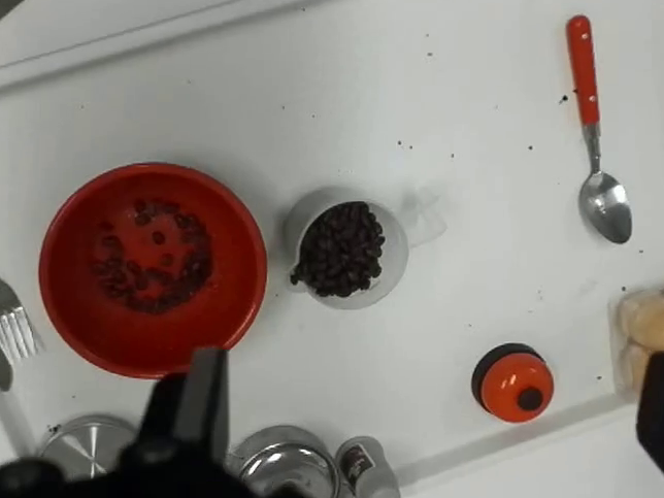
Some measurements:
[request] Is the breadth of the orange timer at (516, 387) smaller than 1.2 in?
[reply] No.
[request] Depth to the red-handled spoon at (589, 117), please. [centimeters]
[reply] Maybe 62.6 cm.
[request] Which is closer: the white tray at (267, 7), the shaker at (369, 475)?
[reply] I'd say the white tray.
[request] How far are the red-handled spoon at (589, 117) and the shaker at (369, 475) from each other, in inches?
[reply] I'd say 13.8 in.
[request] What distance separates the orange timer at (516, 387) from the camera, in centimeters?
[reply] 65.4 cm or so.
